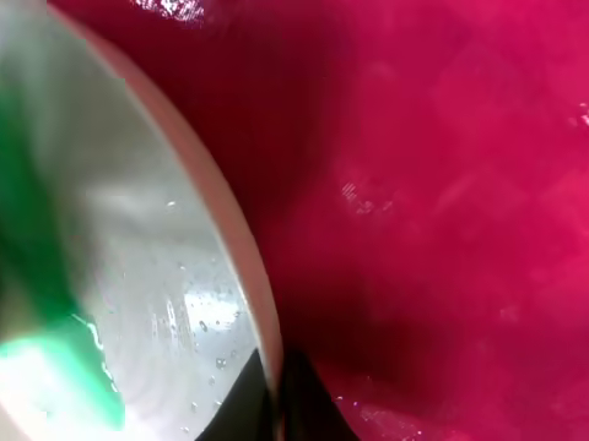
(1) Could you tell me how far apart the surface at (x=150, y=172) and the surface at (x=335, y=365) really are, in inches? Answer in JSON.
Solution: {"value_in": 2.5}
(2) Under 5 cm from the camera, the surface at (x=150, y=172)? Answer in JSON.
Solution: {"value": false}
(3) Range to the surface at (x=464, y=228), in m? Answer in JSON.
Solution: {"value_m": 0.073}
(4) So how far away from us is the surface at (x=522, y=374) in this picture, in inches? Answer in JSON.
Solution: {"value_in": 3.0}
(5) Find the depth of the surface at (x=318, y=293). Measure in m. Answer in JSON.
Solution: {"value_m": 0.090}
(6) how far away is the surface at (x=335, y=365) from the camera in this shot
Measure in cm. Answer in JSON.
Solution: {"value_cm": 9.3}
